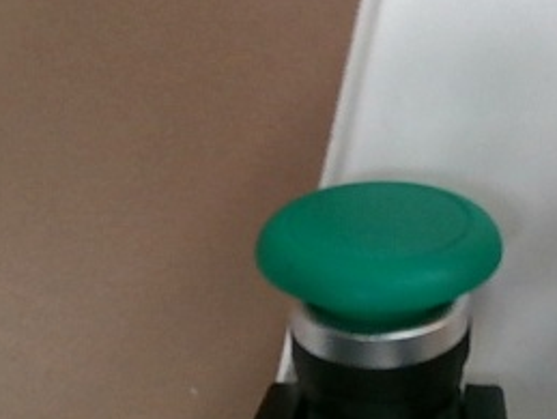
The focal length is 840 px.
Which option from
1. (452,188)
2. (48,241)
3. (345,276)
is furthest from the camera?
(48,241)

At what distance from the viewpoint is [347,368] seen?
0.14 meters

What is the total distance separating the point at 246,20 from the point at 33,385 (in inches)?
5.85

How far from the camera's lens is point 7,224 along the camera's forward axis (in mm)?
287

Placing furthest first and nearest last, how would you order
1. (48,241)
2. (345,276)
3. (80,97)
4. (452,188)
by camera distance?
(48,241) > (80,97) > (452,188) > (345,276)

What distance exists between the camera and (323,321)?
5.48 inches

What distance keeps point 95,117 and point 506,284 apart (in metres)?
0.14

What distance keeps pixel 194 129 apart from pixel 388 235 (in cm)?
12.5

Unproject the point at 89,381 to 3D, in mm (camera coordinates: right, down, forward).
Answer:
(-61, 56, 299)

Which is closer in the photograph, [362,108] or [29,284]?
[362,108]

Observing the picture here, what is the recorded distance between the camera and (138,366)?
29.2 centimetres

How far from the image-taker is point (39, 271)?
290 mm

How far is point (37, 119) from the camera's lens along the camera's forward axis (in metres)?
0.27

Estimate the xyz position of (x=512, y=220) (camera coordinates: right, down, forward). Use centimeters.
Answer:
(5.3, 0.3, 18.5)

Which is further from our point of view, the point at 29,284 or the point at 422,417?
the point at 29,284

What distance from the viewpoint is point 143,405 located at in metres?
0.30

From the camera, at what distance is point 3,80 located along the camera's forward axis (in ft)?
0.88

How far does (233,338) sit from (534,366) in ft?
0.36

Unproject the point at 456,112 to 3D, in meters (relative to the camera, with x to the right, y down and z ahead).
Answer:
(0.040, -0.021, 0.181)

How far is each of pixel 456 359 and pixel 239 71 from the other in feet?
0.43

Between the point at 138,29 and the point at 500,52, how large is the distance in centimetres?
11.7

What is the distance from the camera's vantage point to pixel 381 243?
14.1 cm
